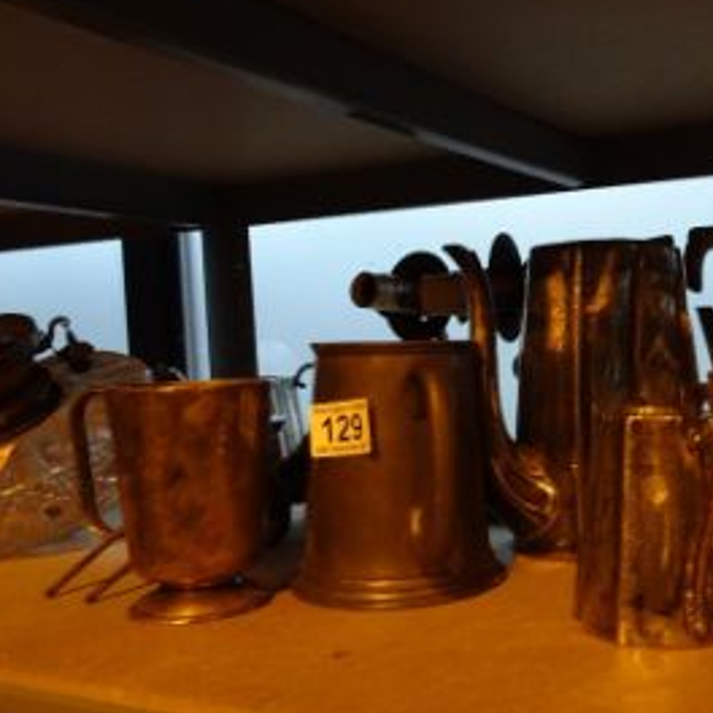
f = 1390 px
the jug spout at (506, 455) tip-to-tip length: 155 mm
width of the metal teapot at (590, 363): 177 mm
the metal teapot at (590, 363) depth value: 713 mm
